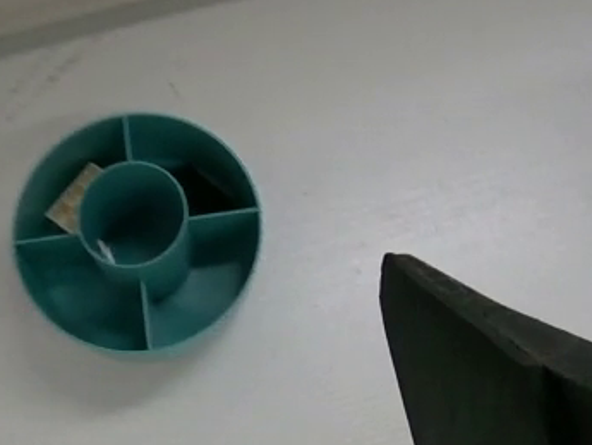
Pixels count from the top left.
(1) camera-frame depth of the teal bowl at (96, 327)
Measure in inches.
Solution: 17.2
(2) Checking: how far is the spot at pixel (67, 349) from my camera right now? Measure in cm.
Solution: 45.3
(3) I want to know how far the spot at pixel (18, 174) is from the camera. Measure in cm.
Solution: 48.7
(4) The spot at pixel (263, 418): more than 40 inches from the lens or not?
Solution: no
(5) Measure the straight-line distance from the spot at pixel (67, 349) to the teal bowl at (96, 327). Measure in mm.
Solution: 35
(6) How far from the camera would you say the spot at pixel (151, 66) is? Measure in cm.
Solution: 52.7
